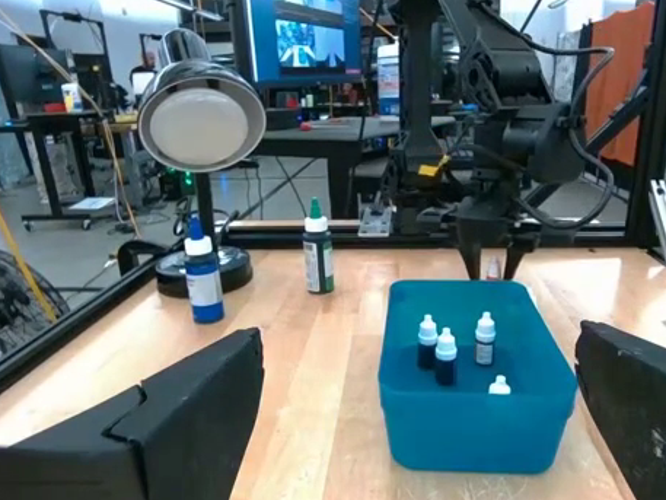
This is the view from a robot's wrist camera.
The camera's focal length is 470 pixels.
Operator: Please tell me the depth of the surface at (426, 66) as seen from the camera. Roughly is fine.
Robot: 26 in.
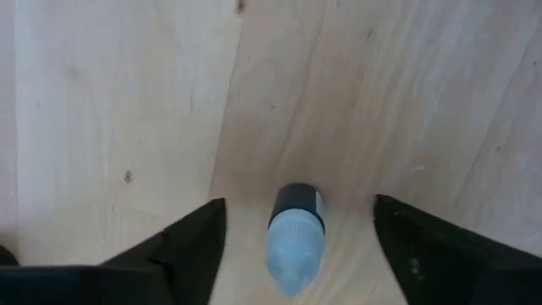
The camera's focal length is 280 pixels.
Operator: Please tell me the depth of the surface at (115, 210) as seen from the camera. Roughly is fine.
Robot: 5 in.
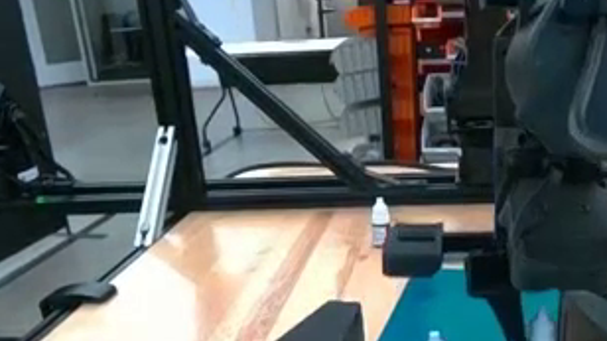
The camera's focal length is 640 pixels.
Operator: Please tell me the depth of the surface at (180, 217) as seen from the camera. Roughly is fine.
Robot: 34 in.
